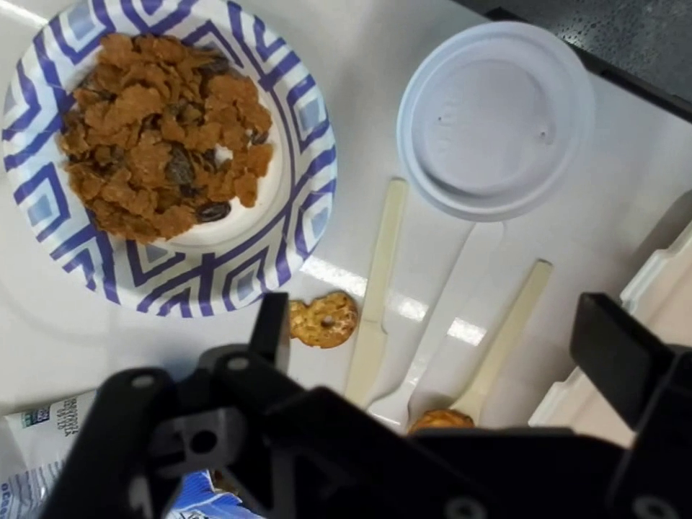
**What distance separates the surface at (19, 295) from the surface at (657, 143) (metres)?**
About 0.351 metres, straight-line.

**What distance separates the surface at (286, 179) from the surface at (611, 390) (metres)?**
About 0.177 metres, straight-line.

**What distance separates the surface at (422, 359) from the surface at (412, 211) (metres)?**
About 0.089 metres, straight-line.

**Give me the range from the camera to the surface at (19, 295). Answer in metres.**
The camera is 0.293 metres from the surface at (19, 295).

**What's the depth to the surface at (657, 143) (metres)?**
The depth is 0.272 metres.

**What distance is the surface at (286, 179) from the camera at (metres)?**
Somewhere near 0.267 metres.

